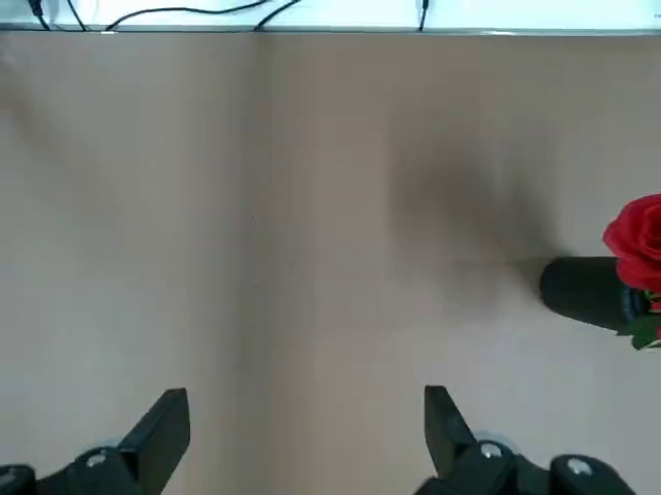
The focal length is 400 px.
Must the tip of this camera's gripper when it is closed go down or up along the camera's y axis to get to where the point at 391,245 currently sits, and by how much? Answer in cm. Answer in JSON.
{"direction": "up", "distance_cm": 6.0}

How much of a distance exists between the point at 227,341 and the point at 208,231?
0.596 feet

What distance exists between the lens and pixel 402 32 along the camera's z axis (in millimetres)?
657

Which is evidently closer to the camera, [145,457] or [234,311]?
[145,457]

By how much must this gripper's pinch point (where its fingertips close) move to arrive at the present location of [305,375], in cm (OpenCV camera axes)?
(-3.5, 15.0, 48.9)

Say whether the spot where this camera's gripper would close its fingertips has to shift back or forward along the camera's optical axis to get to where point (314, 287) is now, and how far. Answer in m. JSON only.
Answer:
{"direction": "forward", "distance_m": 0.491}

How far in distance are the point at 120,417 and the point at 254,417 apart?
0.22 metres

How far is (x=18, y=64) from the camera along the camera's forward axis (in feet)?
2.15

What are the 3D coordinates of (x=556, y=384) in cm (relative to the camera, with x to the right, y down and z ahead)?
(36.4, 21.9, 64.4)

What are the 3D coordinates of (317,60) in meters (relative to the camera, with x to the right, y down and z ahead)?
(-0.023, -0.311, 0.653)

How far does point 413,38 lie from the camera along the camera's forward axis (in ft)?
2.15

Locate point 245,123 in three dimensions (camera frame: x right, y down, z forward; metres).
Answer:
(-0.141, -0.206, 0.652)

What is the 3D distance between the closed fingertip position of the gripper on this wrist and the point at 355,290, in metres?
0.49

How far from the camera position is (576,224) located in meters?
0.65

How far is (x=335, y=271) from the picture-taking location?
64.7 cm

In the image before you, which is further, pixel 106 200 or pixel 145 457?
pixel 106 200

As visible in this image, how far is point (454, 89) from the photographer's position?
652mm

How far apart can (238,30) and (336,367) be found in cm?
57.6

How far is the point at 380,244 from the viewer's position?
648 millimetres

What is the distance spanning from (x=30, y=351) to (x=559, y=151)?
922 millimetres

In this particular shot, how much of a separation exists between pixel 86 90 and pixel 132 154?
0.435 ft

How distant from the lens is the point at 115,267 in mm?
648

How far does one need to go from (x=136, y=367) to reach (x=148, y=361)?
0.83 inches

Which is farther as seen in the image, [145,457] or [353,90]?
[353,90]

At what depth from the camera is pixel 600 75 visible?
2.138 feet
